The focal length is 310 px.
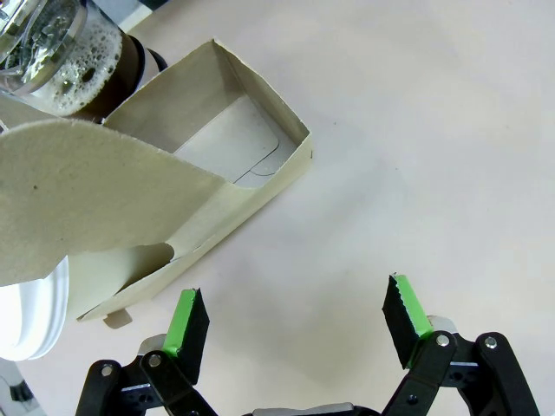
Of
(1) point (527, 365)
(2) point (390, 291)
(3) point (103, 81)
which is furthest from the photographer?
(1) point (527, 365)

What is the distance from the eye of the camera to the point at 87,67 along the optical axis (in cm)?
16.6

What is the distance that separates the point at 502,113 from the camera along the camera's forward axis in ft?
0.71

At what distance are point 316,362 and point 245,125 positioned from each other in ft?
0.66

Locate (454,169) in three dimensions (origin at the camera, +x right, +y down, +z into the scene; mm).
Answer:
(142, -34, 223)

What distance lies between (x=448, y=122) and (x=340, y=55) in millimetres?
107

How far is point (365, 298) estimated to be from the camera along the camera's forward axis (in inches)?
9.00

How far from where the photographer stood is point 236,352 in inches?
9.47

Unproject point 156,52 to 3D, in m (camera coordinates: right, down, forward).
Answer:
(-0.117, -0.156, 0.263)

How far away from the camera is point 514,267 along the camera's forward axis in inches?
8.27

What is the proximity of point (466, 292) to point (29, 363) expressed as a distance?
1.601ft

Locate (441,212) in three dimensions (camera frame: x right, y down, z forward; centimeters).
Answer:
(12.8, 0.0, 22.3)

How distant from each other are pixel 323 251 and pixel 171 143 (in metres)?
0.15

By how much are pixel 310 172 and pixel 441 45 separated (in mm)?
171

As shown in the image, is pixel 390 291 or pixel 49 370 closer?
pixel 390 291

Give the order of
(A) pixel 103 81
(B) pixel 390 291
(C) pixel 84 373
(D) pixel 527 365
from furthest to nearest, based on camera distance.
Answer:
(C) pixel 84 373, (D) pixel 527 365, (A) pixel 103 81, (B) pixel 390 291

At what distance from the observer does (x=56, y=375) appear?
0.27 meters

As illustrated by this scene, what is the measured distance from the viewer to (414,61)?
0.23 m

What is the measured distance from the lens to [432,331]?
94mm

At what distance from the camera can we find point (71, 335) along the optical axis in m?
0.27

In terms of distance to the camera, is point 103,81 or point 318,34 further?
point 318,34

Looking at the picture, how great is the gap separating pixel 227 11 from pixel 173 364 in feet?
0.97
